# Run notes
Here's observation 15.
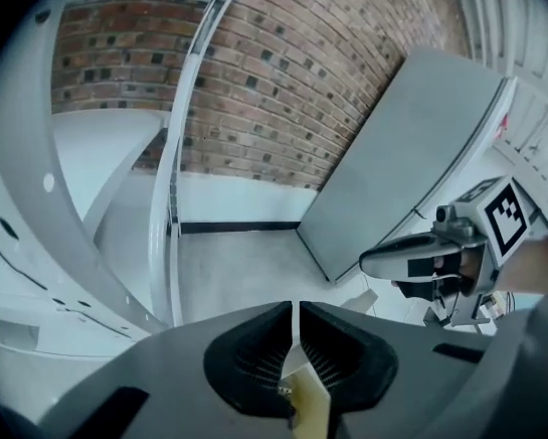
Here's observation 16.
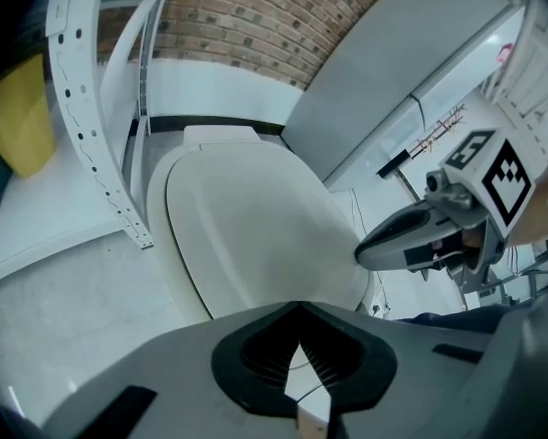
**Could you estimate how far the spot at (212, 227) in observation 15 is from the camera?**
Estimated at 90 centimeters.

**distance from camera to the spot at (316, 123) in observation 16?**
Its depth is about 79 centimeters.

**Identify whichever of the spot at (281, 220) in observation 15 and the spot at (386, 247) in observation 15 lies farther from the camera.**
The spot at (281, 220) in observation 15, I'd say.

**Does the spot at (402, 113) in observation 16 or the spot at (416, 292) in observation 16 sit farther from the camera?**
The spot at (416, 292) in observation 16, it's more distant.

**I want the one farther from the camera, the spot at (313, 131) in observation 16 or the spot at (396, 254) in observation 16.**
I'd go with the spot at (313, 131) in observation 16.

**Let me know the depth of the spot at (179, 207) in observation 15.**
Roughly 70 centimeters.

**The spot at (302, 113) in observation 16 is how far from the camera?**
Around 85 centimeters.

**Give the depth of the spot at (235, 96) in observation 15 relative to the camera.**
That's 52 centimeters.

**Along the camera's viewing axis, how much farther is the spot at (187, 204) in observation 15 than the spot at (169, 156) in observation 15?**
The gap is 45 centimeters.

